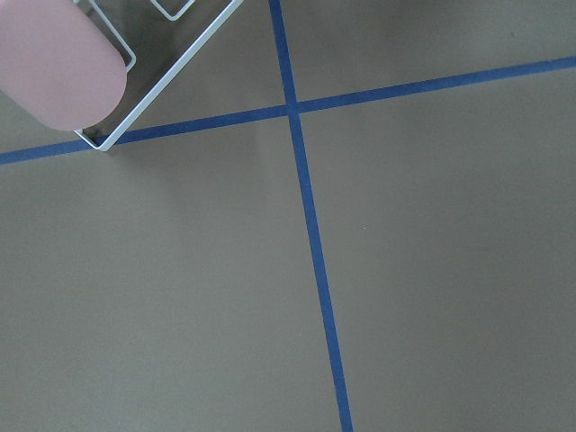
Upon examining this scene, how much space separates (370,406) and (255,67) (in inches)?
12.67

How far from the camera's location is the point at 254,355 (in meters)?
0.376

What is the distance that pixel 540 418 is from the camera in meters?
0.378

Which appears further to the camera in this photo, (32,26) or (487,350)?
(487,350)

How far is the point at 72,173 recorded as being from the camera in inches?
14.71

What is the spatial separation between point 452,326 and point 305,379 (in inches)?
5.52

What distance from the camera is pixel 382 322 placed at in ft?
1.235

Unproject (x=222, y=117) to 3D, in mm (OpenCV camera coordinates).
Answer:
(-59, -90, 374)

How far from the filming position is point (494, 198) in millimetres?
376

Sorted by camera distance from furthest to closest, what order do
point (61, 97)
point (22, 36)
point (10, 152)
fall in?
point (10, 152) > point (61, 97) > point (22, 36)

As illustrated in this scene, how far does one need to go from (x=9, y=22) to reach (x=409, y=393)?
40.4 cm

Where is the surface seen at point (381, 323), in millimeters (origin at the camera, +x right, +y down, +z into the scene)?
(83, 95, 377)

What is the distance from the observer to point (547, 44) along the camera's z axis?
37.5cm

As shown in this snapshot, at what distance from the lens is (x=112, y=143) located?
0.373 m

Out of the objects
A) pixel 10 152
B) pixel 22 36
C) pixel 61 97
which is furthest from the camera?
pixel 10 152

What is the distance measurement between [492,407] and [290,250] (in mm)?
232

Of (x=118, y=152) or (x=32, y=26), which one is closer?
(x=32, y=26)

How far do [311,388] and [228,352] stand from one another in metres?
0.082

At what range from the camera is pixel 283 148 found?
375mm

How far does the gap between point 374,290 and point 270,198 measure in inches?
4.92

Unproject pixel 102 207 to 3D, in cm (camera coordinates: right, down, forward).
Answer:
(-16.6, -1.0, 37.4)

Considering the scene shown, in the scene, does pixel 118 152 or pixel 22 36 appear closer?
pixel 22 36

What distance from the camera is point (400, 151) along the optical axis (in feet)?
1.231
